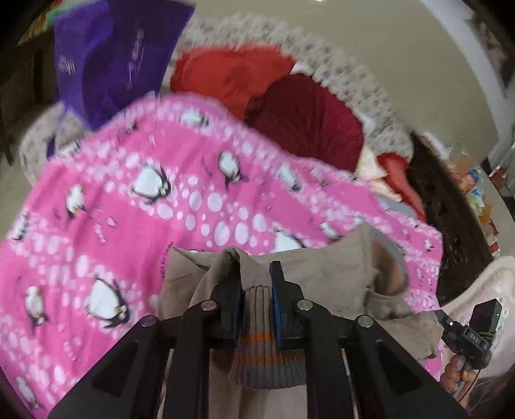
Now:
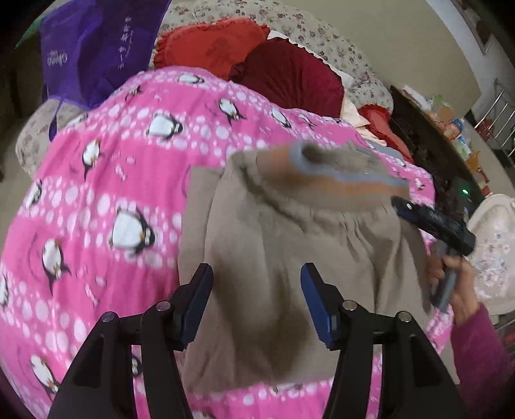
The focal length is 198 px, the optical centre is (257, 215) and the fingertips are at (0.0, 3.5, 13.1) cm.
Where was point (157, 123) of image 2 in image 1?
[144, 179]
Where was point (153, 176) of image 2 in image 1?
[132, 246]
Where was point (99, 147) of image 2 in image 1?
[84, 194]
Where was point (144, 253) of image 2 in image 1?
[119, 327]
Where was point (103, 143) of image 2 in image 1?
[87, 190]
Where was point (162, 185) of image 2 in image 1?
[141, 259]
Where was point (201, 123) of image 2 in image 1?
[192, 187]
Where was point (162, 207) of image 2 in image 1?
[139, 284]
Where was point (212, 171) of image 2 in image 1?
[192, 258]
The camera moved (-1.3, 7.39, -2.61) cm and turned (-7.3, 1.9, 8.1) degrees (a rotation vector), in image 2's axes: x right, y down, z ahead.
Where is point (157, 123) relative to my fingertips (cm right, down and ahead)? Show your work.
Same point in image 1: (144, 179)
Lens distortion: too large to triangulate
Depth by eye ~ 22.1 cm
Right of the camera ~ -13.5 cm
Down from the camera ~ -12.4 cm
From the fingertips = (right, down, depth) - fingertips = (-13.5, -12.4, 22.1) - (0.0, 3.5, 13.1) = (-13.5, -15.9, 9.0) cm
Would the fingertips close on that exact spot? no
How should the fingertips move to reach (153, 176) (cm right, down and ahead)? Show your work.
Same point in image 1: (132, 246)
Lens distortion: too large to triangulate
Depth by eye ~ 20.1 cm
Right of the camera ~ -11.9 cm
Down from the camera ~ -4.5 cm
From the fingertips = (right, down, depth) - fingertips = (-11.9, -4.5, 20.1) - (0.0, 3.5, 13.1) = (-11.9, -8.0, 7.0) cm
Would the fingertips close on that exact spot? no
